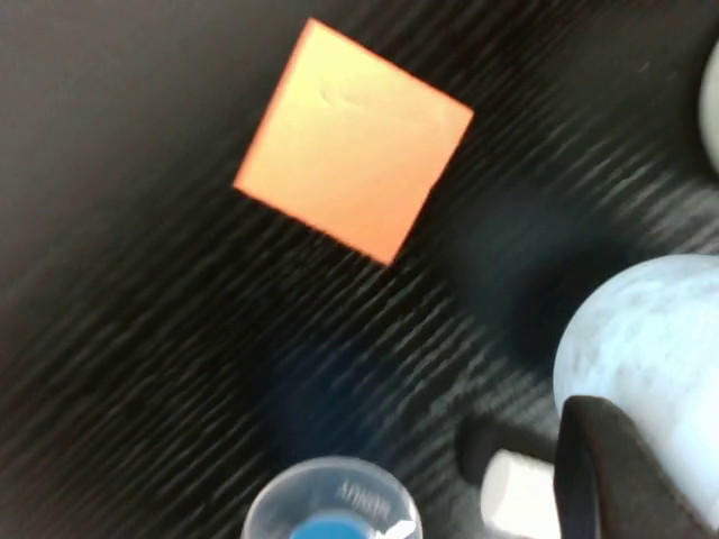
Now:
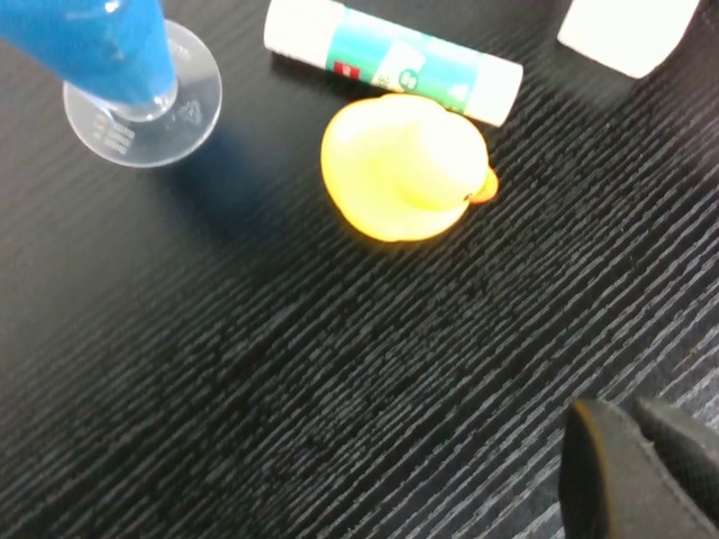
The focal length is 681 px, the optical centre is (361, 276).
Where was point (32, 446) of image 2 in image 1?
out of view
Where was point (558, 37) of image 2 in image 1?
out of view
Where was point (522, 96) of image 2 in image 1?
out of view
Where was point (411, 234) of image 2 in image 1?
out of view
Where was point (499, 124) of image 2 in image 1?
out of view
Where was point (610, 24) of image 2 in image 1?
out of view
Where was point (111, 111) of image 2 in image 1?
out of view
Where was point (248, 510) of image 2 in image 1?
out of view
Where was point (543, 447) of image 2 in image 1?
out of view
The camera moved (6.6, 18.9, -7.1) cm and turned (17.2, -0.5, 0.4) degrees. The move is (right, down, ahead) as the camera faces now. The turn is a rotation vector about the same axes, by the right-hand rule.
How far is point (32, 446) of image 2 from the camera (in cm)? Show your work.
In image 1: out of view, so can't triangulate
Depth ≈ 21.2 cm
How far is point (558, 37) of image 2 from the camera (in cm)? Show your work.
In image 1: out of view, so can't triangulate
Depth ≈ 24.0 cm
